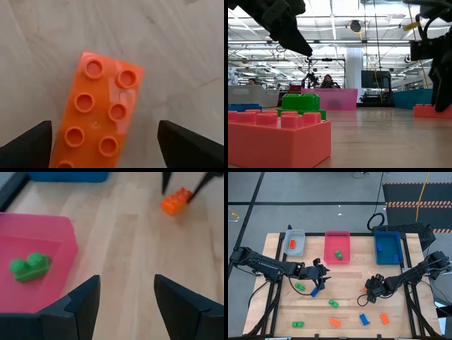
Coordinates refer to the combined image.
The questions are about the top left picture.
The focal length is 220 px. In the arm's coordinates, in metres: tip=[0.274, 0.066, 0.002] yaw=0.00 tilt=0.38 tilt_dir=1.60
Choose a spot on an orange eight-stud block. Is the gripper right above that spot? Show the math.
Orange eight-stud block: at (100, 131)
Going straight down, the gripper lands at: (104, 129)
Gap right in the picture ≈ -0.003 m
Gap up in the picture ≈ 0.001 m
Picture right, in the arm's axes = (cos(yaw), sin(yaw)) = (cos(0.00), sin(0.00)) = (1.000, 0.000)
Picture up, in the arm's axes = (-sin(yaw), cos(yaw)) = (0.000, 1.000)
Move = gap right × picture right + gap up × picture up = -0.003 × (1.000, 0.000) + 0.001 × (0.000, 1.000) = (-0.003, 0.001) m
New position = tip + move = (0.274, 0.066) + (-0.003, 0.001) = (0.271, 0.067) m
Distance to move = √((-0.003)² + 0.001²) = 0.003 m
Lined up (within 0.02 m)? 0.003 < 0.02, so yes
